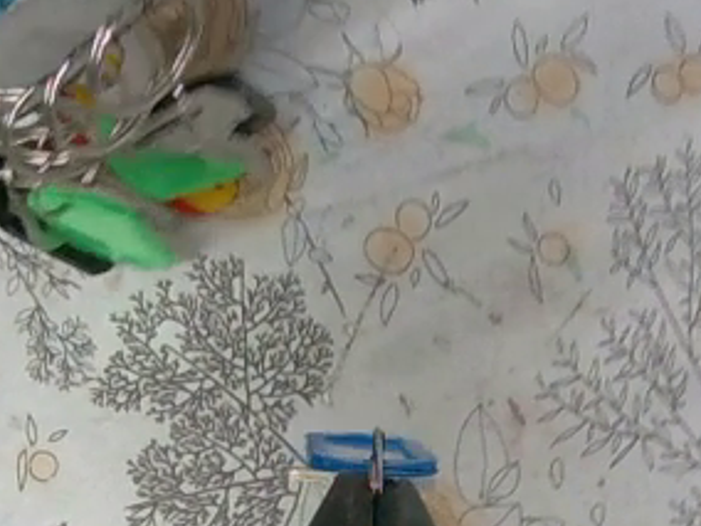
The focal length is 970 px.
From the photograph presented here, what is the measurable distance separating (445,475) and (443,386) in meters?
0.022

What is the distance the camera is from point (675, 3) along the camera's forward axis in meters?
0.253

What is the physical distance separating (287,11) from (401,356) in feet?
0.297

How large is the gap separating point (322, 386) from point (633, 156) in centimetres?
9.8

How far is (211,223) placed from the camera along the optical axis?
0.795 feet

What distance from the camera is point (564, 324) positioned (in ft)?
0.802

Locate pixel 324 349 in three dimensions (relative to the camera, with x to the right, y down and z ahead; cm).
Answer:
(-0.6, 2.2, 24.2)

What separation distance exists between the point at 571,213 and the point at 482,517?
80 millimetres

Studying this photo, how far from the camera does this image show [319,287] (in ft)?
0.799

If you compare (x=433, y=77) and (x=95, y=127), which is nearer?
(x=95, y=127)

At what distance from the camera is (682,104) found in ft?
0.822

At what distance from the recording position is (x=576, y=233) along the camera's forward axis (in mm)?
247

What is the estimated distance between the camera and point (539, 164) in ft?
0.814

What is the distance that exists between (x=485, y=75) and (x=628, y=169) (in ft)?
0.143

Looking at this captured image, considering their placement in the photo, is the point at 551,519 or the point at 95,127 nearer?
the point at 95,127

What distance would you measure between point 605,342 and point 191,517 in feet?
0.373

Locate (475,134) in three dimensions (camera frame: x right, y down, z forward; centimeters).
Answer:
(3.1, -3.2, 24.8)

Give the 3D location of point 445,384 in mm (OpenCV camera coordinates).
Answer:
(24, 31, 242)

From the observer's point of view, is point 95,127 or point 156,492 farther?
point 156,492

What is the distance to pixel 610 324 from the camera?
24.5 cm

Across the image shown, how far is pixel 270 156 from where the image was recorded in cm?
24.6
